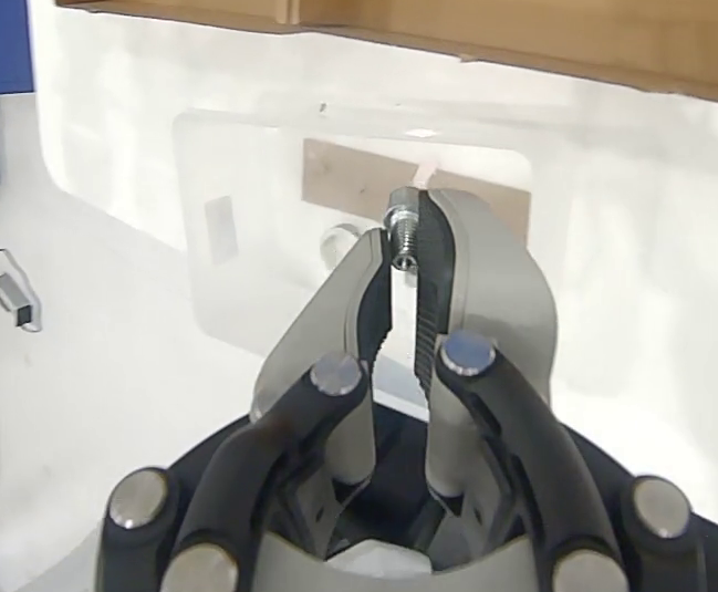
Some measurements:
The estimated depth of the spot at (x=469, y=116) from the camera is 0.367m.
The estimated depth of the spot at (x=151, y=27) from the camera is 0.532m.
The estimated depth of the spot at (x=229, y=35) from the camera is 0.473m.
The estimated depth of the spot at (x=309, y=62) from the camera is 0.434m.
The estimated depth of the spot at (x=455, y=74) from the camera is 0.361m.
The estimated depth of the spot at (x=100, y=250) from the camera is 1.949m.
